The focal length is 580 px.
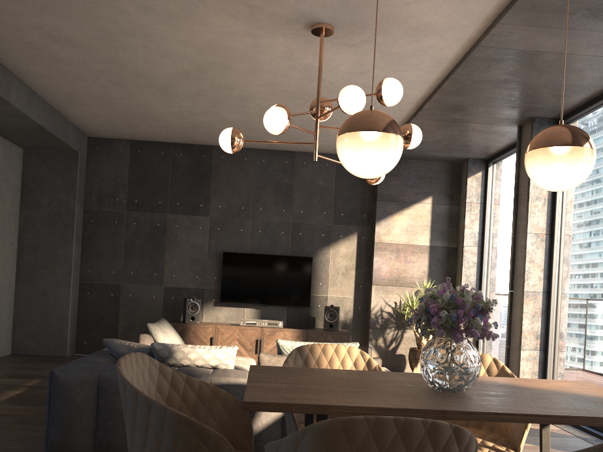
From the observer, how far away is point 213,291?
319 inches

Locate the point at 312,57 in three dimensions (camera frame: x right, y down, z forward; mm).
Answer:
(91, -1414, 5023)

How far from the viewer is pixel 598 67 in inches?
188

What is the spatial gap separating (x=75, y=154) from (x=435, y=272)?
17.1ft

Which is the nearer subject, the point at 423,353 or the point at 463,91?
the point at 423,353

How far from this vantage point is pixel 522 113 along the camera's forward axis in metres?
6.02

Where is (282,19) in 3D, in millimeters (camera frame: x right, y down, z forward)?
(-136, -1497, 4382)

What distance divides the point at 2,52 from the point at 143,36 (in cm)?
149

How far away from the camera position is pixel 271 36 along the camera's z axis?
4.67 metres

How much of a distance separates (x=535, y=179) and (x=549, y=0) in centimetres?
221

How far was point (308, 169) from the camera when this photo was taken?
8.37 metres

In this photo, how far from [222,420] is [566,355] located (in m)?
4.41

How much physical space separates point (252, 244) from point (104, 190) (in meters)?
2.20

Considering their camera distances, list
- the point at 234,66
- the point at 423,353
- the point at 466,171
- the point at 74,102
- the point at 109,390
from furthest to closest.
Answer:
1. the point at 466,171
2. the point at 74,102
3. the point at 234,66
4. the point at 109,390
5. the point at 423,353

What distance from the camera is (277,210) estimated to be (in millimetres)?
8287

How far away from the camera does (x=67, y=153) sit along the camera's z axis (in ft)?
25.9

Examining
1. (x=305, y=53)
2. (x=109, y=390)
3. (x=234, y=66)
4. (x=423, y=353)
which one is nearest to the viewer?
(x=423, y=353)

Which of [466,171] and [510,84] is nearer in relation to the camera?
[510,84]

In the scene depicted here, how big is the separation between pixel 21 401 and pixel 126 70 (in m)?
3.14

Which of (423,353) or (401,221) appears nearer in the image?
(423,353)

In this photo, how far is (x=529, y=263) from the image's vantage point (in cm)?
593

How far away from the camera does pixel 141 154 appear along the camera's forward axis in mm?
8249

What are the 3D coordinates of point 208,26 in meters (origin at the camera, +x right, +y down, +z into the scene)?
(-0.71, -1.51, 4.56)
